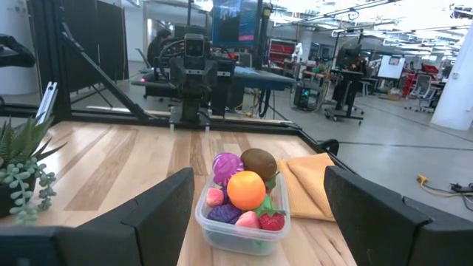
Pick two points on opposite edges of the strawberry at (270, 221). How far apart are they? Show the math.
Physical size ≈ 3.1 cm
Edge pixels: (259, 221), (284, 221)
Size in the image = 284 - 259 = 25 px
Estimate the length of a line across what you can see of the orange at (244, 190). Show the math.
Physical size ≈ 5.1 cm
Edge pixels: (227, 190), (264, 190)
Size in the image = 264 - 227 = 37 px
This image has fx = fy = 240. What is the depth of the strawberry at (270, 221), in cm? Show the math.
Depth = focal length × physical size / size in the image = 240 × 3.1 / 25 = 29.8 cm
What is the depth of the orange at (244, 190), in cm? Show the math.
Depth = focal length × physical size / size in the image = 240 × 5.1 / 37 = 33.1 cm
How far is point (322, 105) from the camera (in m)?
5.21
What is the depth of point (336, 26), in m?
5.25
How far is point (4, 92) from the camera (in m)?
3.37
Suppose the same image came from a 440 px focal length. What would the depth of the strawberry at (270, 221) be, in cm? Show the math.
Depth = focal length × physical size / size in the image = 440 × 3.1 / 25 = 54.6 cm
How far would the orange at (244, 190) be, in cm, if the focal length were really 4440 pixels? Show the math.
Depth = focal length × physical size / size in the image = 4440 × 5.1 / 37 = 612.0 cm
